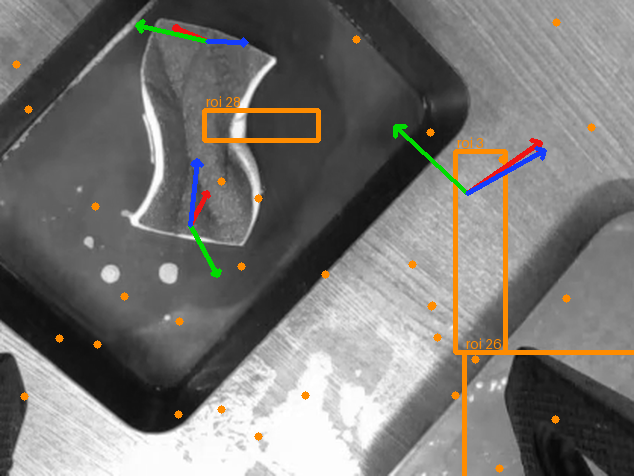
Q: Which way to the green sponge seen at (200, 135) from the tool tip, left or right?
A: left
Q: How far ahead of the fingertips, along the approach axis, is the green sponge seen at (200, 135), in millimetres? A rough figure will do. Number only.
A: 188
